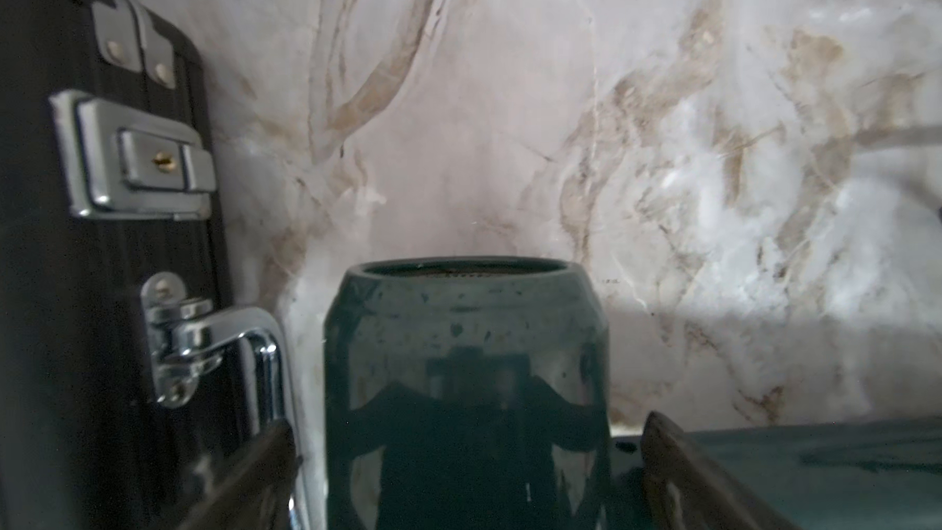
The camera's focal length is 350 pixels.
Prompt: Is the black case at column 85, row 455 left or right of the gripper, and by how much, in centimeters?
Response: left by 9.3 cm

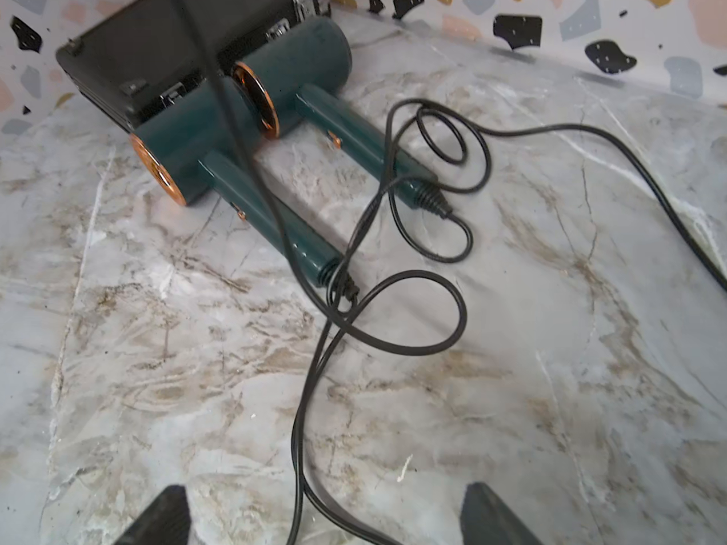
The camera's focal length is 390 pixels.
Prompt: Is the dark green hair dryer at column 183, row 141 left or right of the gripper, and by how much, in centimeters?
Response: left by 13.2 cm

